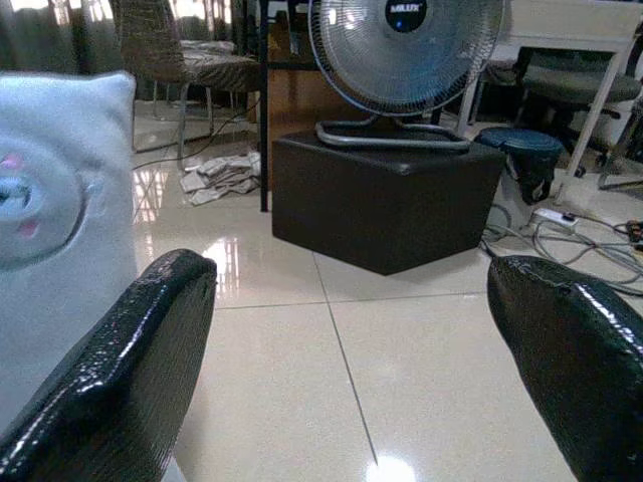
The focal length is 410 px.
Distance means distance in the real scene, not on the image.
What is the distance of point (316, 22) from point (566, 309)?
3.423ft

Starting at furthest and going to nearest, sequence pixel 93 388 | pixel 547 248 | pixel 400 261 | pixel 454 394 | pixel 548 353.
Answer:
1. pixel 547 248
2. pixel 400 261
3. pixel 454 394
4. pixel 548 353
5. pixel 93 388

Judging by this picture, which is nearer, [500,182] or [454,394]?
[454,394]

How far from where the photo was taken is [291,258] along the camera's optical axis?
3.635 feet

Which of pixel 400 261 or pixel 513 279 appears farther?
pixel 400 261

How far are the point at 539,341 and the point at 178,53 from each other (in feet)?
5.18

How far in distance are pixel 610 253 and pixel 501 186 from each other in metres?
0.40

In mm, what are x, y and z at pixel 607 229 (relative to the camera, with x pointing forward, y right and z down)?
(1368, 969, -32)

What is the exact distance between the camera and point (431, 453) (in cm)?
66.7

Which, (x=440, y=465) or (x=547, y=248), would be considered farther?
(x=547, y=248)

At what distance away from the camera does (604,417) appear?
67mm

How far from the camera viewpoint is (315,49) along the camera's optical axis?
0.99 metres

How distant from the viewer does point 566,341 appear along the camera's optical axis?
2.88 inches

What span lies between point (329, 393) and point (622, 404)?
73.7 cm

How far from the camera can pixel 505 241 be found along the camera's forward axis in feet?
4.09

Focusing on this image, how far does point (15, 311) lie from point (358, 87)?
896 millimetres

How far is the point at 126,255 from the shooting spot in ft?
0.94

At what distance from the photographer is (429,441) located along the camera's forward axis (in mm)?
684

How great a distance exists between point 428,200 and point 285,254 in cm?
40.7

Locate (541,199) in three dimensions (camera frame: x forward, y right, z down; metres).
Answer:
(1.245, 0.677, -0.122)

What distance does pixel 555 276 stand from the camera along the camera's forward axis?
79 mm

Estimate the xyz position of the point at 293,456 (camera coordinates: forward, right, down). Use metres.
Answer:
(0.648, -0.042, 0.346)

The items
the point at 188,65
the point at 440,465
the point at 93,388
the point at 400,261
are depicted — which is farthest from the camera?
the point at 188,65
